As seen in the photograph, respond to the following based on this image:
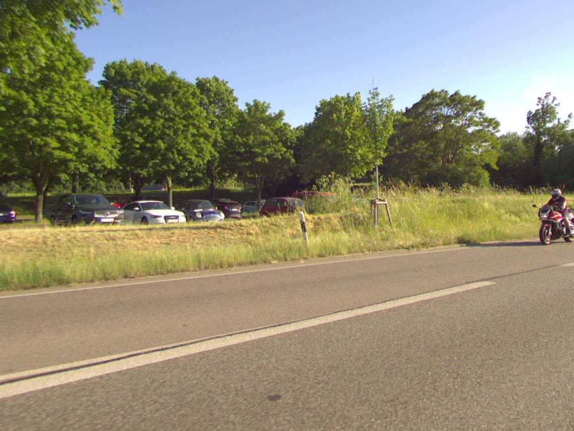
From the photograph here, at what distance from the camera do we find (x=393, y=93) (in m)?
15.0

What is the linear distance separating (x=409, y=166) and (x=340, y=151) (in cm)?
2741

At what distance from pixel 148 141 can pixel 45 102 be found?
24.7 ft

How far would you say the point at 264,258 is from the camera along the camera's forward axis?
36.4ft

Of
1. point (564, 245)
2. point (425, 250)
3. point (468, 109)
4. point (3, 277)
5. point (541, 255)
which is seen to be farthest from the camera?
point (468, 109)

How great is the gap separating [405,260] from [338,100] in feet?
145

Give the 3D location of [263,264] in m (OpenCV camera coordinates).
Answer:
(-0.50, 1.00, 10.77)

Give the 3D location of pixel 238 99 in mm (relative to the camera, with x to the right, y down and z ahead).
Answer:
(-6028, -13897, 61376)

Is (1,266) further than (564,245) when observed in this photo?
No

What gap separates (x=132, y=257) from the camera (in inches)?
432

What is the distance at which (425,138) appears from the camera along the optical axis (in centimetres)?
6840

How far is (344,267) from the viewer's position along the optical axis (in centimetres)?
1017

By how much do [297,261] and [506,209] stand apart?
16330mm

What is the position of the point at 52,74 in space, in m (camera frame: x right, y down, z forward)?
(-14.98, -8.72, 31.98)

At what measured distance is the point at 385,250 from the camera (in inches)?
502

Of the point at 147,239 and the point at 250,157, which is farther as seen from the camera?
the point at 250,157

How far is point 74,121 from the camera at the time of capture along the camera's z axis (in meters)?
32.2

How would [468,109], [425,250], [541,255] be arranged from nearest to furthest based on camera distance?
[541,255] < [425,250] < [468,109]

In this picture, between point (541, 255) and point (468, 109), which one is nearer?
point (541, 255)

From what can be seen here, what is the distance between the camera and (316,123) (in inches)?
1810

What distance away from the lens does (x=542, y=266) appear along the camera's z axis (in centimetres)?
993

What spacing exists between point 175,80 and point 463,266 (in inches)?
1297

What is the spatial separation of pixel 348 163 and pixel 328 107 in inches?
218
